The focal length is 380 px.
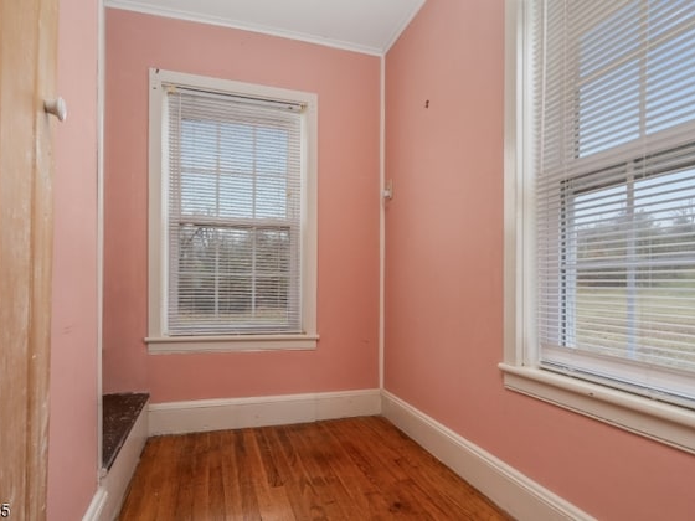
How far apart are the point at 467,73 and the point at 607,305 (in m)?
1.30

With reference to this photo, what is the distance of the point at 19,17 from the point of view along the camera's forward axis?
70 centimetres

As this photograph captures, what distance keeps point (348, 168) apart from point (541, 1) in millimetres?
1469

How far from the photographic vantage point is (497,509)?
162 centimetres

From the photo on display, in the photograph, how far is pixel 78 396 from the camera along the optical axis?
1212 mm

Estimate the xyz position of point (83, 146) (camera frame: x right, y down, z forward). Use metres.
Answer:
(-0.87, -0.37, 1.25)

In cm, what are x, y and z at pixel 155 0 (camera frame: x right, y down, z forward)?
(-117, -159, 231)

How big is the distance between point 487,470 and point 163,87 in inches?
110

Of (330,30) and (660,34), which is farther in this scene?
(330,30)

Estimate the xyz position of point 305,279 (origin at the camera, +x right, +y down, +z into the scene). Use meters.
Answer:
(-0.29, 0.13, 2.65)

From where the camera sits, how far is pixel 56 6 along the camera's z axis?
89 cm

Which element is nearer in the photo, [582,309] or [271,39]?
[582,309]

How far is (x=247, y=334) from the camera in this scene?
2.53 m

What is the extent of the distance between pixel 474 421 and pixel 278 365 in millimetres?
1305

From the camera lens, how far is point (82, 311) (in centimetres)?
125

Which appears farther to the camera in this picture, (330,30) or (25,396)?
(330,30)

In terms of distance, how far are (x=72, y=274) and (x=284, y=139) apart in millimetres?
1776

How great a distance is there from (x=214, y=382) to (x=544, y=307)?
197 centimetres

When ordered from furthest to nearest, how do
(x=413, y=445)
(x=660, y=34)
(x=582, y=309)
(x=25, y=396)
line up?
(x=413, y=445) → (x=582, y=309) → (x=660, y=34) → (x=25, y=396)

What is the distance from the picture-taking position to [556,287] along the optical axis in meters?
1.51

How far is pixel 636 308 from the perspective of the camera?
1217mm

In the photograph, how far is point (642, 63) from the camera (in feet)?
3.93

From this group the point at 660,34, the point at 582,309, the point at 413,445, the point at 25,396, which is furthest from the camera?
the point at 413,445
